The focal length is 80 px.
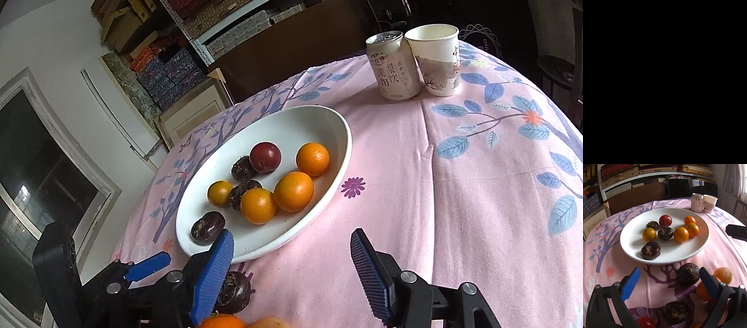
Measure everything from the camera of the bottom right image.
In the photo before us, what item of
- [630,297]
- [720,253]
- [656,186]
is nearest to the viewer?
[630,297]

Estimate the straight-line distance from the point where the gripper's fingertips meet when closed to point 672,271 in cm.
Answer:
2.8

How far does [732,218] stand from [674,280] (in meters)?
0.41

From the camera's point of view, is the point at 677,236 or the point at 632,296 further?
the point at 677,236

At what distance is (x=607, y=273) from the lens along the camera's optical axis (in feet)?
0.51

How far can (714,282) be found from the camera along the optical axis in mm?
66

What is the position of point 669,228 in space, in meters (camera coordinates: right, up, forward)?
(0.011, 0.046, 0.200)

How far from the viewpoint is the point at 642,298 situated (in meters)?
0.12

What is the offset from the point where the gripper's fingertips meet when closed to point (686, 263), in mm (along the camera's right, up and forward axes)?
(33, 3, 9)

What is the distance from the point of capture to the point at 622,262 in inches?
6.89

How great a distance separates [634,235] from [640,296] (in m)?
0.18

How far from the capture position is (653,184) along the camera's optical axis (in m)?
0.80

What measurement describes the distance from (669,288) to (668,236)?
11.7 centimetres

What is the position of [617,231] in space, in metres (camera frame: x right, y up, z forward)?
(-0.199, 0.062, 0.278)

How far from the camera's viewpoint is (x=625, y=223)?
1.053 ft

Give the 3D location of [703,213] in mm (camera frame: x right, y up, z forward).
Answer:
(185, 156, 317)

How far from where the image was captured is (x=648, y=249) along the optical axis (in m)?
0.16

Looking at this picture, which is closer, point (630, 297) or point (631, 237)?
point (630, 297)

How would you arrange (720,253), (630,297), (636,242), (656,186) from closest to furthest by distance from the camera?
(630,297) → (720,253) → (636,242) → (656,186)

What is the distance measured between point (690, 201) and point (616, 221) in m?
0.48

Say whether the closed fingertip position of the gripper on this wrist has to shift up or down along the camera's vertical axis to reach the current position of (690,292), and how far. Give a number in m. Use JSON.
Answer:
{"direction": "down", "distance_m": 0.048}

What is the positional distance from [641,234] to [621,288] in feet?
0.62

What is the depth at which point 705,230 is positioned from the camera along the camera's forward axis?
188 millimetres

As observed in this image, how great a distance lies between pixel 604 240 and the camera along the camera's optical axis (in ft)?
0.84

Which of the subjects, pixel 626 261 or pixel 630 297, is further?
pixel 626 261

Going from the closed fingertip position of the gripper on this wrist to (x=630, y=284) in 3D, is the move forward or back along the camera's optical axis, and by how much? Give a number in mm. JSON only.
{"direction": "back", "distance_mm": 52}

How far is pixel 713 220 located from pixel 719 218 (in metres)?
0.05
